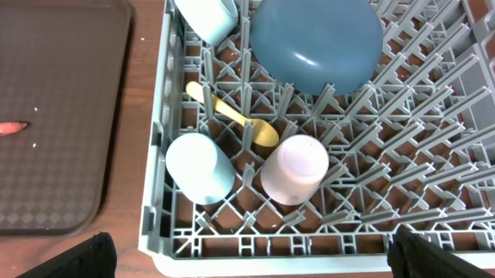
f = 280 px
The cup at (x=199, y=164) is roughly 0.059 m across.
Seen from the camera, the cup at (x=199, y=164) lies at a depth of 0.295 m.
